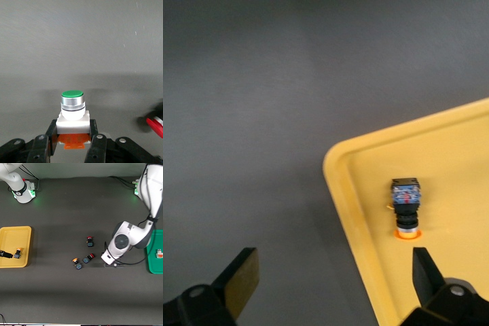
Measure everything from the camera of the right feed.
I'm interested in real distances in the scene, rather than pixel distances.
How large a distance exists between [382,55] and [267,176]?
230 millimetres

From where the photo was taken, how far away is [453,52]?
0.968 feet

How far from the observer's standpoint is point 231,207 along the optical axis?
422mm

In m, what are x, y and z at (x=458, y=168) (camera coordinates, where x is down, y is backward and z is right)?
(0.007, -0.326, 0.172)

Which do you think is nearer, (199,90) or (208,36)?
(208,36)

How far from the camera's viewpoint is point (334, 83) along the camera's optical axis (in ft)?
1.100

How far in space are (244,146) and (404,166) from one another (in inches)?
8.95

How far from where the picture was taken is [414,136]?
1.074 ft

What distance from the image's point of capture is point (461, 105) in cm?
30.8

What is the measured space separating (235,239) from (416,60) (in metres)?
0.378

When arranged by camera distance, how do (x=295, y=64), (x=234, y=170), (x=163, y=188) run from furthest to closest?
1. (x=163, y=188)
2. (x=234, y=170)
3. (x=295, y=64)

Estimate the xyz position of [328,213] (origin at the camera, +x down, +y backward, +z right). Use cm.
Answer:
(7.4, -38.8, 0.4)

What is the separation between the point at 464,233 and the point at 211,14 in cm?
44.6

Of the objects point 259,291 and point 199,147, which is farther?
point 259,291

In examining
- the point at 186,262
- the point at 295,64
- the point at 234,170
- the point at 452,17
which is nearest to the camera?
the point at 452,17

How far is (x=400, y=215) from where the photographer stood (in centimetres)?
33.1

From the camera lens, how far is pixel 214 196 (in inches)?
16.67

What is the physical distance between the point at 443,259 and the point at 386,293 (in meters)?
0.101

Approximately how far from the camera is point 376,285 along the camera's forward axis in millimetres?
376

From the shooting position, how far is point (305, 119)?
1.171 feet

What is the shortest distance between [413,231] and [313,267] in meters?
0.176

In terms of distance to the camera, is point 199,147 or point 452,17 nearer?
point 452,17

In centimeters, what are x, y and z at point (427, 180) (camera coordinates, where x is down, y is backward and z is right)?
(2.3, -33.9, 13.5)
